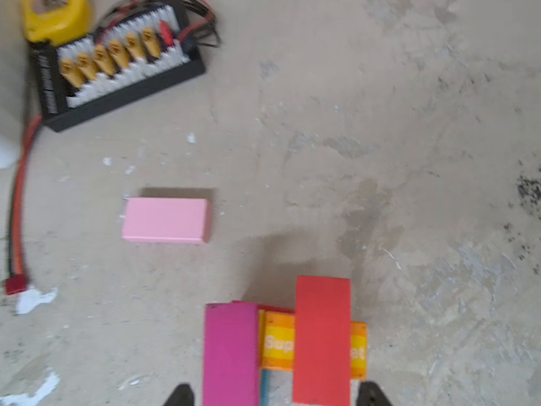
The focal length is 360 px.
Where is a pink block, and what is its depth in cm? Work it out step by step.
Pixel: (165, 219)
Edge pixels: (123, 218), (212, 220)
Size in pixels = sqrt((212 - 123)^2 + (220 - 218)^2) = 89 px
True size ≈ 6.6 cm
Distance = focal length * true size / size in pixels = 360 * 6.6 / 89 = 26.7 cm
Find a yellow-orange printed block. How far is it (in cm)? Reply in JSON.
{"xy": [277, 347], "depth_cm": 20.1}
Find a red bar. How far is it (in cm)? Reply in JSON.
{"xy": [320, 342], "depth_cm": 18.7}
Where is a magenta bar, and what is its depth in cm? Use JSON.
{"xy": [230, 369], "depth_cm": 18.6}
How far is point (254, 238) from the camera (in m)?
0.266
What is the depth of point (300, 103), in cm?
29.3
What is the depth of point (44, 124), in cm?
29.3
